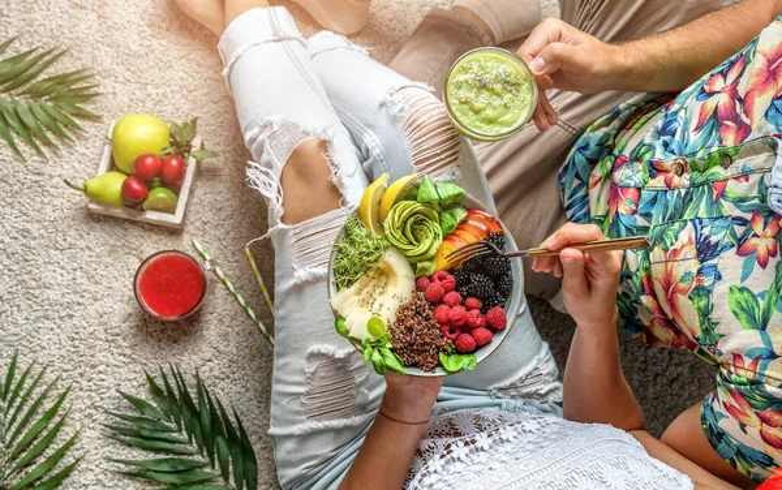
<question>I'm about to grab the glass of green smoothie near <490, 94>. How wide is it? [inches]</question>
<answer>3.8 in.</answer>
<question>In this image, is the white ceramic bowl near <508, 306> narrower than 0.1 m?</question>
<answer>No.</answer>
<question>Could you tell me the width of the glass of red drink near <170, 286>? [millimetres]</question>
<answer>91 mm.</answer>
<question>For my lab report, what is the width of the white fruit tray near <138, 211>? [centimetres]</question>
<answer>13.8 cm.</answer>
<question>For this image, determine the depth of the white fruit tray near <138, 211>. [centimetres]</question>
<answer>127.6 cm.</answer>
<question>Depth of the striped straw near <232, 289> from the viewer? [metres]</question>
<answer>1.280 m.</answer>
